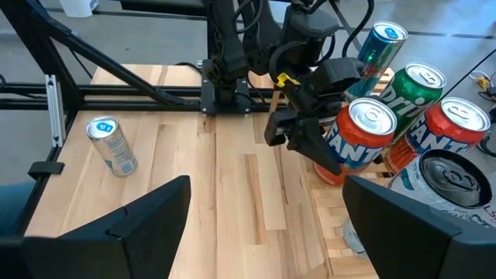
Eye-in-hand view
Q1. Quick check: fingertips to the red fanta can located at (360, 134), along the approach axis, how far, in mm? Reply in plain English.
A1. About 163mm along the axis.

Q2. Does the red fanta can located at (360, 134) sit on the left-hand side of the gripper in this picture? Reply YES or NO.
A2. NO.

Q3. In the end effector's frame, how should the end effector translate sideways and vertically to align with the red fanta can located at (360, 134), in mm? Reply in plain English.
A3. Move the gripper 115mm to the right and 33mm down.

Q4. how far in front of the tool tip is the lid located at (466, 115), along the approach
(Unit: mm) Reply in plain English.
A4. It's 193mm.

